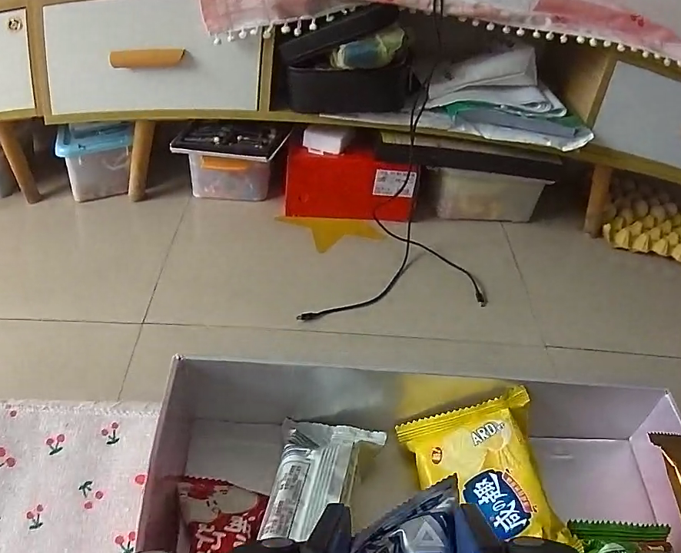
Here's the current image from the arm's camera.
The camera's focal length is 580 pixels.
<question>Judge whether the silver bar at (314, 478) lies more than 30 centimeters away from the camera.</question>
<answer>no</answer>
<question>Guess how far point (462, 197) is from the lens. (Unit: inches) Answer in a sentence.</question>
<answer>Point (462, 197) has a depth from the camera of 40.2 inches.</answer>
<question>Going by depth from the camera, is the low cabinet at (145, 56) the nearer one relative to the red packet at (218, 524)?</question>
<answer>no</answer>
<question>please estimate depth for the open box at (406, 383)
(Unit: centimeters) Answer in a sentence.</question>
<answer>In camera coordinates, the open box at (406, 383) has a depth of 25.8 centimeters.</answer>
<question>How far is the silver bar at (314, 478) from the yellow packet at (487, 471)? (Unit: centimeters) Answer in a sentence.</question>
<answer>From the silver bar at (314, 478) to the yellow packet at (487, 471) it is 7.6 centimeters.</answer>
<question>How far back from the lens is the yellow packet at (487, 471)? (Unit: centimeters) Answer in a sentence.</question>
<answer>The yellow packet at (487, 471) sits 22.9 centimeters from the camera.</answer>
